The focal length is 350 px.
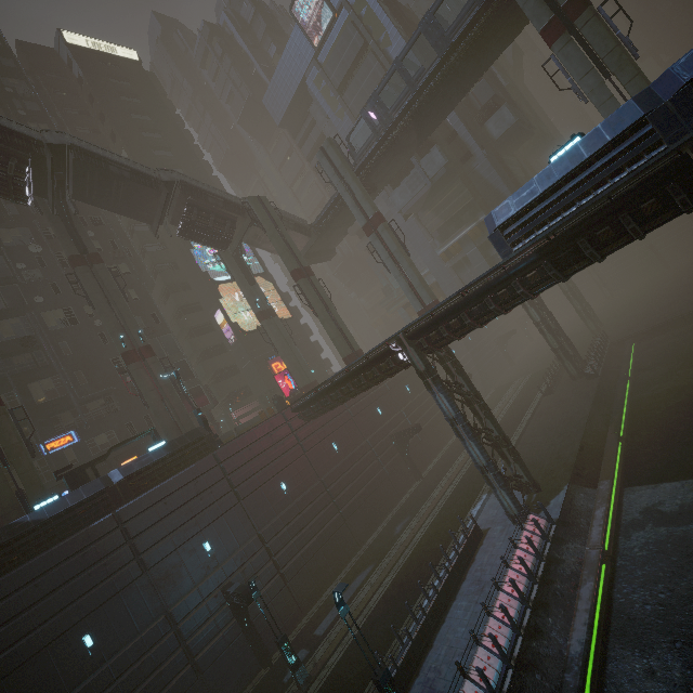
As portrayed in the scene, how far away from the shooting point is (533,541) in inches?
634

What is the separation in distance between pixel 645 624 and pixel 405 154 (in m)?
34.1

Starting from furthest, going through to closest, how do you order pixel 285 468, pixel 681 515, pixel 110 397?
pixel 110 397 → pixel 285 468 → pixel 681 515

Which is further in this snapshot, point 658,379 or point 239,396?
point 239,396

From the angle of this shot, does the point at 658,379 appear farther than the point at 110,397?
No

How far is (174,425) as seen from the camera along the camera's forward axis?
1043 inches

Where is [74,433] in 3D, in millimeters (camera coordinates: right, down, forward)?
(-22117, 7079, 28141)

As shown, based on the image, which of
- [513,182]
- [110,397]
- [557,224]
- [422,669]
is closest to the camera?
[557,224]

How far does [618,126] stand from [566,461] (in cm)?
1824

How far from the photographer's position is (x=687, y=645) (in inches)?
420

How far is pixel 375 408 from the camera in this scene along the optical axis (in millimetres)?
33594

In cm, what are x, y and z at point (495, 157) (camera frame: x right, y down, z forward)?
(1593, -2021, 3706)

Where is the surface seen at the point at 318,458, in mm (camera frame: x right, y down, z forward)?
(-2209, 8965, 27719)

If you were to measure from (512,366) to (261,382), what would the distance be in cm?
3778

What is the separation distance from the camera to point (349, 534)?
2642 centimetres

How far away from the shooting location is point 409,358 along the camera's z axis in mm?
19672

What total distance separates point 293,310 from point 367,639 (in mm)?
40007

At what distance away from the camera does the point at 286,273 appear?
78.8 meters

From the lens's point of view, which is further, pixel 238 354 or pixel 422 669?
pixel 238 354

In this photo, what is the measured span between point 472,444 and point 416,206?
2990cm

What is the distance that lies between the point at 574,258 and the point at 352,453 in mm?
22125

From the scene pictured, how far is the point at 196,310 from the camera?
42219mm

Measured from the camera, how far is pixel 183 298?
41.3 metres
